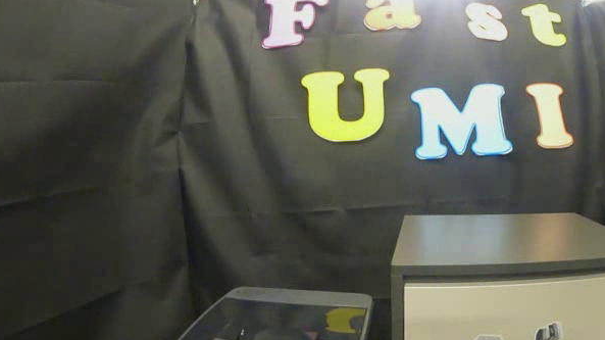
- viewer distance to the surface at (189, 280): 109.4 cm
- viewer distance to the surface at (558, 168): 96.1 cm
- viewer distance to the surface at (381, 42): 117.4 cm
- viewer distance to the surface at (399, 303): 35.9 cm
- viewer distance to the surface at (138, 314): 89.5 cm
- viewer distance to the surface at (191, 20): 125.7 cm
